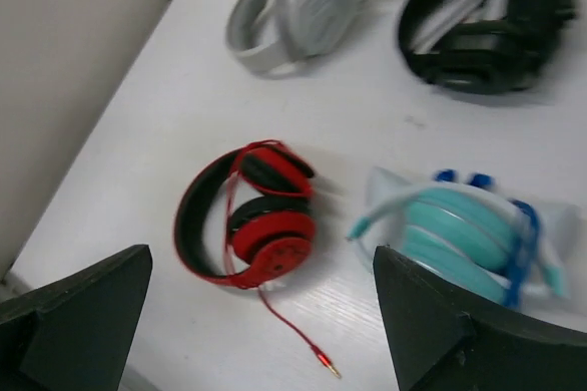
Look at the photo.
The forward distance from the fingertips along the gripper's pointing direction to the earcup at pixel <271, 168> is 204 mm.
